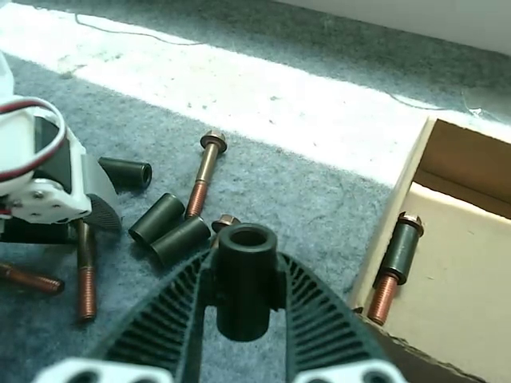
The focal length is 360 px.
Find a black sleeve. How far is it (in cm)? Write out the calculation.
Location: (246, 299)
Edges: (245, 223), (245, 341)
Apparent size = 341 - 223 = 118 px
Physical size ~ 3.9 cm
Distance = focal length * physical size / apparent size = 360 * 3.9 / 118 = 11.9 cm
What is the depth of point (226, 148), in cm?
27.6
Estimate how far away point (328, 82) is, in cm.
34.4
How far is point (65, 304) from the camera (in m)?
0.205
